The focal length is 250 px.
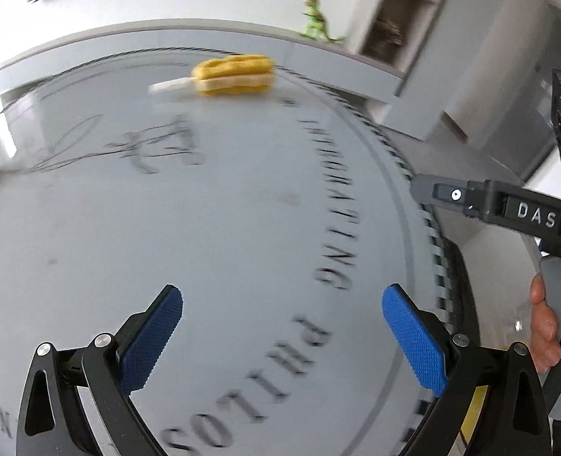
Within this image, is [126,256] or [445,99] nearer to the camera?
[126,256]

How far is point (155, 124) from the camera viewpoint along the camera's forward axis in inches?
9.21

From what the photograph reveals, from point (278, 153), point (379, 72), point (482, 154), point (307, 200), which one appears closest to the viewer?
point (307, 200)

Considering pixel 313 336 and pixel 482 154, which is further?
pixel 482 154

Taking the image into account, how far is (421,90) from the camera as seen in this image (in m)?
1.108

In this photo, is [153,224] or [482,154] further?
[482,154]

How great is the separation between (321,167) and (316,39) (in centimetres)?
120.1

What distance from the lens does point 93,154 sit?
0.190m

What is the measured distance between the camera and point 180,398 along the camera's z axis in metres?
0.105

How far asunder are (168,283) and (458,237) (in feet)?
3.916

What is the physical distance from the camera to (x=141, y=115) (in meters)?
0.241

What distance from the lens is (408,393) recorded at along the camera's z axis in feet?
0.423

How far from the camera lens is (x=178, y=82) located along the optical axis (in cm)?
26.1

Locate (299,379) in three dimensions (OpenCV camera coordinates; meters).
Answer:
(0.011, 0.091, 0.128)

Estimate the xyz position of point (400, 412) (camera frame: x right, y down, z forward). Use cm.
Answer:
(8.2, 12.7, 12.0)

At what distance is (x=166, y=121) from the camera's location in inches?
9.49

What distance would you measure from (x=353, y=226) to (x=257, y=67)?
0.241 m

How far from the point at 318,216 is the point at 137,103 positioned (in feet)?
0.896

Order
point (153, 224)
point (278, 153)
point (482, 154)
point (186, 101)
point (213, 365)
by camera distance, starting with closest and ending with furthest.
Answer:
1. point (213, 365)
2. point (153, 224)
3. point (278, 153)
4. point (186, 101)
5. point (482, 154)

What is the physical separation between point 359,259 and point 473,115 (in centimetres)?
279.5

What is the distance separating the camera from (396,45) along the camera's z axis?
99.1 centimetres

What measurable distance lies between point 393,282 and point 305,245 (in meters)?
0.080

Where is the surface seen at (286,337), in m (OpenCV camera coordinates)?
(0.004, 0.067, 0.142)
